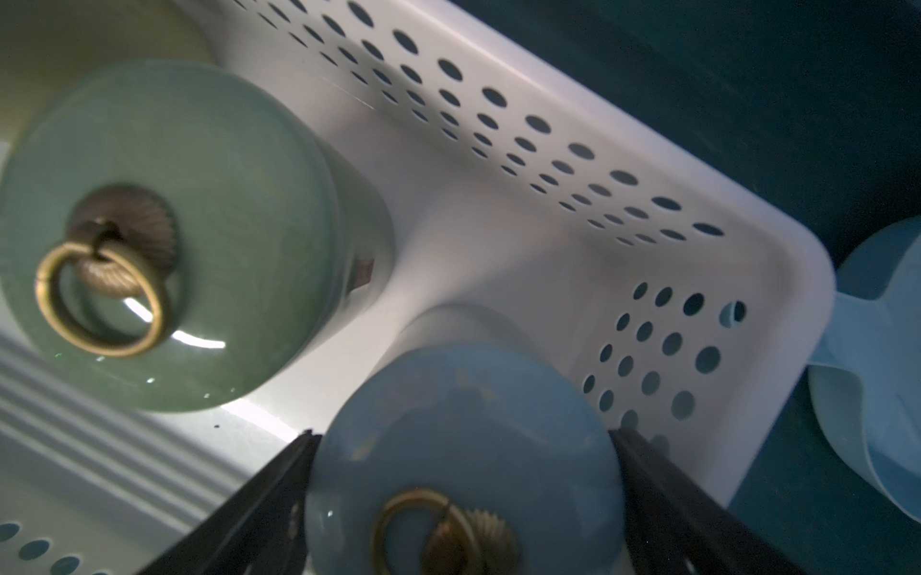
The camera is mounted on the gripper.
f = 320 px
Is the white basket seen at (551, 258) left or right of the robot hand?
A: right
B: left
A

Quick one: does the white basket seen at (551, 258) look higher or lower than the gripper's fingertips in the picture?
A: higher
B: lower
A

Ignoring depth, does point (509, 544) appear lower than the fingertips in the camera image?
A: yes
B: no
A

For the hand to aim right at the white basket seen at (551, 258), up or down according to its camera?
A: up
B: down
A

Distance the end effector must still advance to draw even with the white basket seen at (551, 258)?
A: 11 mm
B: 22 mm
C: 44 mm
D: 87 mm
D

